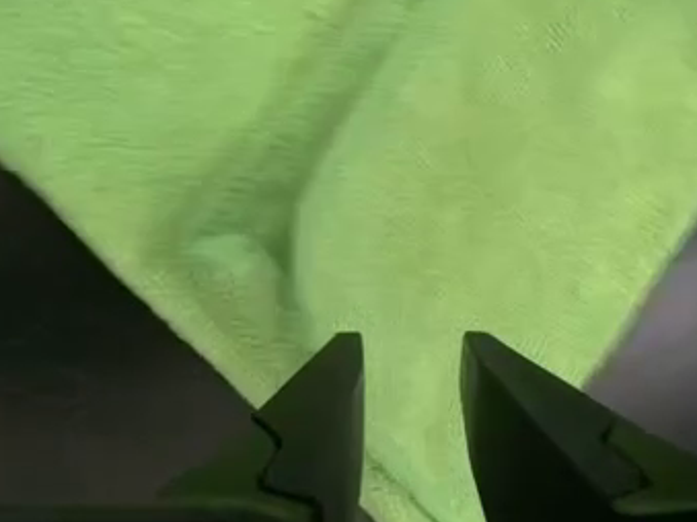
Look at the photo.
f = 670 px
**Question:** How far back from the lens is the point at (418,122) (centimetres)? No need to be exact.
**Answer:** It's 17 centimetres away.

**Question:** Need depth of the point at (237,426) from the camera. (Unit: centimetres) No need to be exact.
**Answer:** 16 centimetres from the camera.

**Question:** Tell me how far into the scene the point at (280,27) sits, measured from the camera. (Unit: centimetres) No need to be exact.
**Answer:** Roughly 15 centimetres.

